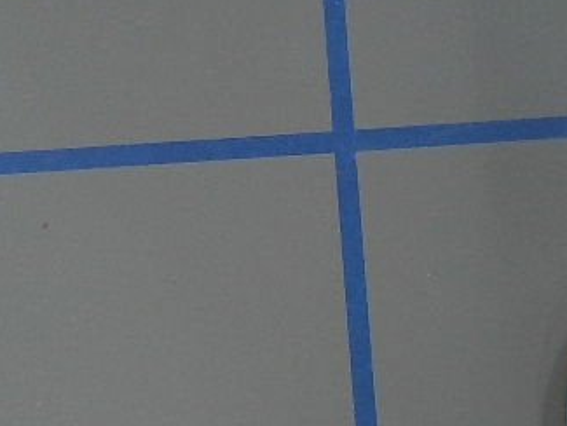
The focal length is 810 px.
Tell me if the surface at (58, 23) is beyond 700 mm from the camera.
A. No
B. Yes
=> A
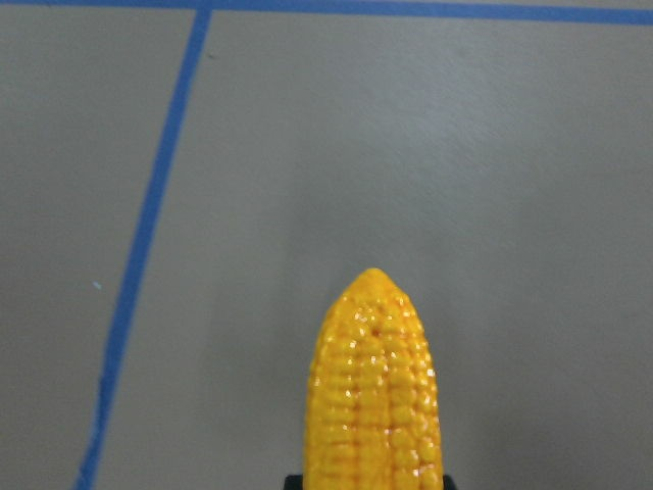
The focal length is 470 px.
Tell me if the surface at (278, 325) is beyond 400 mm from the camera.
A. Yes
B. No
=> B
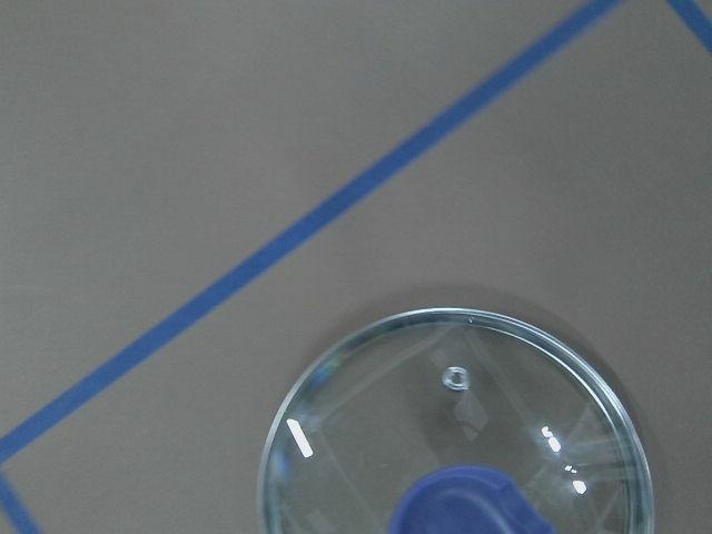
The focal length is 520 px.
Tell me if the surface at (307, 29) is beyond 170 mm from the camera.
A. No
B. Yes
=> B
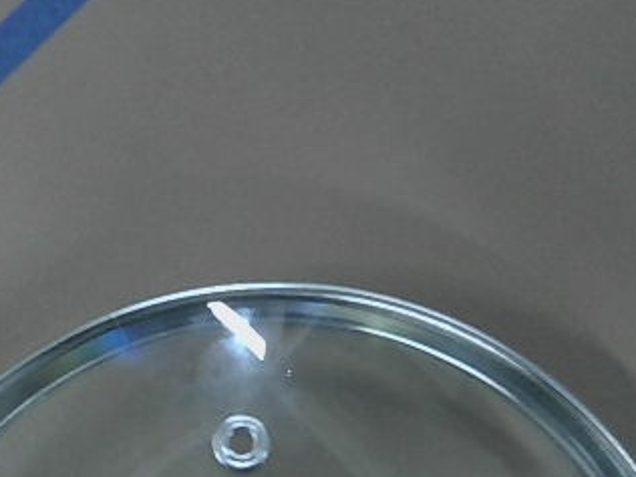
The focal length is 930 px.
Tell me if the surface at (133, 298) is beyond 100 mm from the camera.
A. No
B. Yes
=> B
